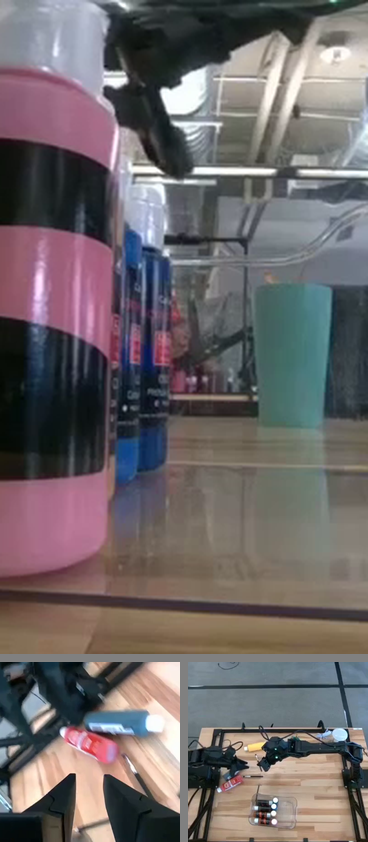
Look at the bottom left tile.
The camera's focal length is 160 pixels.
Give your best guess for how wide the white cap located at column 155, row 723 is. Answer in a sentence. That'd be about 3.1 centimetres.
